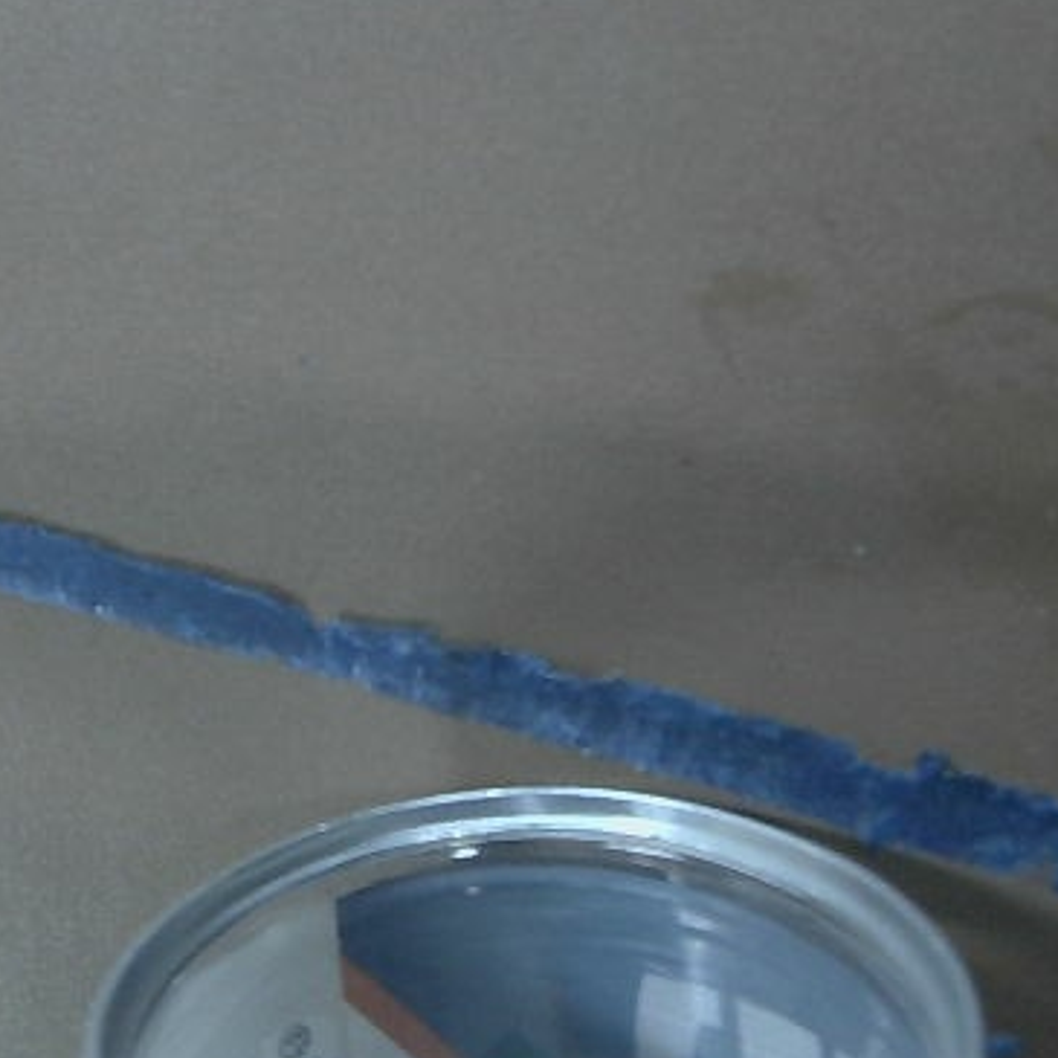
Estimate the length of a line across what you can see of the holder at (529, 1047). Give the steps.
Physical span ≈ 9.0 cm
Edge pixels: (102, 988), (972, 988)
Span in the image = 972 − 102 = 870 px
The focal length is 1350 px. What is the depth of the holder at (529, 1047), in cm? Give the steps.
Distance from the camera = focal length × physical span / span in the image = 1350 × 9.0 / 870 = 14.0 cm
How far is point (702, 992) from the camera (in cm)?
14.6
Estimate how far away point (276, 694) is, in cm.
16.2
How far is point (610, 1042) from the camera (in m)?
0.149
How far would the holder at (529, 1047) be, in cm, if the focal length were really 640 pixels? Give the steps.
Distance from the camera = focal length × physical span / span in the image = 640 × 9.0 / 870 = 6.6 cm
